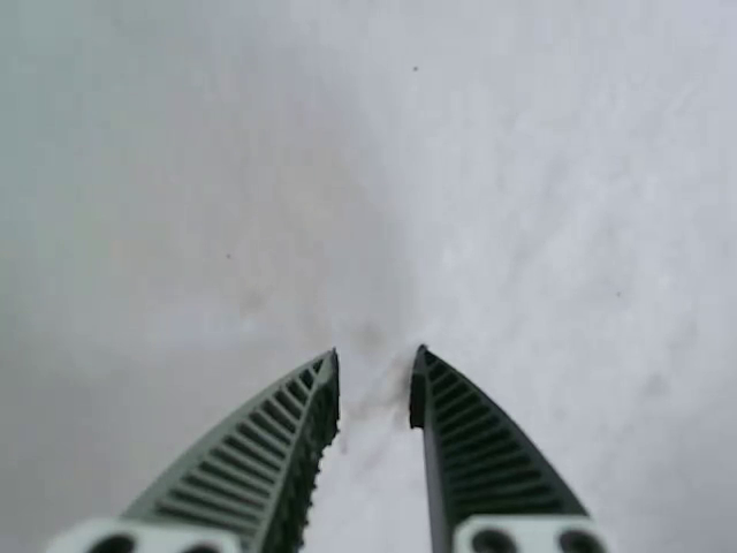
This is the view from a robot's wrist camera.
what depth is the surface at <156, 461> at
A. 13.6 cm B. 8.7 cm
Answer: A. 13.6 cm
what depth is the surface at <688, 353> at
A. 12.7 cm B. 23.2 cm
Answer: A. 12.7 cm
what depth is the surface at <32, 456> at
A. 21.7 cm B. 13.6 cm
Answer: B. 13.6 cm
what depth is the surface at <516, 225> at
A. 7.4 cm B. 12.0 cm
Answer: B. 12.0 cm
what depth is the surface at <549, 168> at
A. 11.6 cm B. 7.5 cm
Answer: A. 11.6 cm
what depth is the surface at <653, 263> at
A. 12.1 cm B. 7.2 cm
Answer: A. 12.1 cm
